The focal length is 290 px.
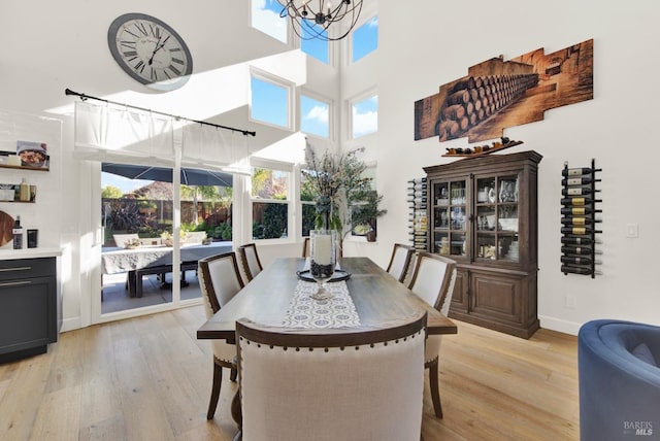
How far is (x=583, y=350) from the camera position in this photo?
1.08 meters

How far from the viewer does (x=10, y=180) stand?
274 centimetres

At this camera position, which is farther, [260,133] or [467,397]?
[260,133]

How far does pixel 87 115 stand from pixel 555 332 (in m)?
5.45

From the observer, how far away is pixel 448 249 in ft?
11.9

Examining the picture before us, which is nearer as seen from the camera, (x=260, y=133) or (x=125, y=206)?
(x=125, y=206)

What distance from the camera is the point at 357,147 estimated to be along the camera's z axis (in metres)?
5.73

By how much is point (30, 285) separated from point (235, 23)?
4.18 metres

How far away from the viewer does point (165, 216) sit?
3.84 m

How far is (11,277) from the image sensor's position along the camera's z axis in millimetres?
2404

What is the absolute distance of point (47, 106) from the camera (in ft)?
9.80

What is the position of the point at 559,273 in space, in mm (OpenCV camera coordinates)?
(2413, 558, 3039)

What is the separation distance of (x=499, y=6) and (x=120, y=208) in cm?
515

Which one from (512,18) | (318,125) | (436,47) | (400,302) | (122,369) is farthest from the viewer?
(318,125)

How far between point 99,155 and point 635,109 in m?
5.31

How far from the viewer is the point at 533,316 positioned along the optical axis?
306 cm

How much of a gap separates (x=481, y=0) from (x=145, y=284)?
561cm

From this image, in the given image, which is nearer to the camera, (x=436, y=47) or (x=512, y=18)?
(x=512, y=18)

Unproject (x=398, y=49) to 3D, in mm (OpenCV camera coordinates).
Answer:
(1097, -2731, 4625)

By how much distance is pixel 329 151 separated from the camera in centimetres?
590

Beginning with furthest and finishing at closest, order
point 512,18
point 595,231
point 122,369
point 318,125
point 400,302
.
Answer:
1. point 318,125
2. point 512,18
3. point 595,231
4. point 122,369
5. point 400,302

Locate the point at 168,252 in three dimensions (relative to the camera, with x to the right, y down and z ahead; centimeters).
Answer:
(-215, 43, 384)

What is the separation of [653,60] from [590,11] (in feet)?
2.49
